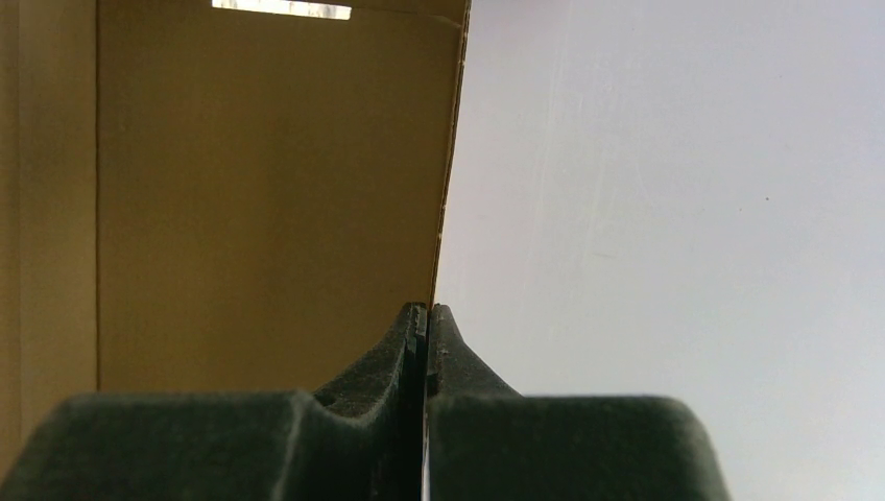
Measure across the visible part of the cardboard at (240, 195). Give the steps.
True span ≈ 12.4 cm
Opposite edges: (98, 195), (444, 195)
Apparent span = 444 - 98 = 346 px
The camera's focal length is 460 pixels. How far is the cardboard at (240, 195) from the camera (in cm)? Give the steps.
Distance from the camera = focal length × true span / apparent span = 460 × 12.4 / 346 = 16.5 cm
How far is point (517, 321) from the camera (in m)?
0.57
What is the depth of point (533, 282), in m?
0.56
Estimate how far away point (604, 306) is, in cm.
56.0
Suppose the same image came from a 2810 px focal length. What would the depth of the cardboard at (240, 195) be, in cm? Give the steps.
Distance from the camera = focal length × true span / apparent span = 2810 × 12.4 / 346 = 100.7 cm
